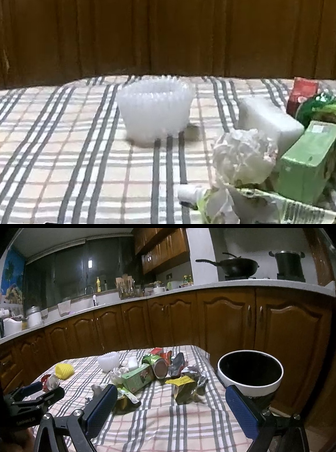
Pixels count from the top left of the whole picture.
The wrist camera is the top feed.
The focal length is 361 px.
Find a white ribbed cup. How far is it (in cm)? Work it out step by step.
Position in the image: (154, 106)
Endpoints: (121, 118), (192, 99)
Span in pixels = sqrt((192 - 121)^2 + (118 - 99)^2) = 73 px
True span ≈ 7.8 cm
Distance from the camera = focal length * true span / span in pixels = 361 * 7.8 / 73 = 38.6 cm
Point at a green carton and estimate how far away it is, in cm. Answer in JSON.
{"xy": [309, 159], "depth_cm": 28.1}
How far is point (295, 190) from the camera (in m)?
0.286
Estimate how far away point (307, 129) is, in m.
0.356
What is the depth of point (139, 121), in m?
0.365
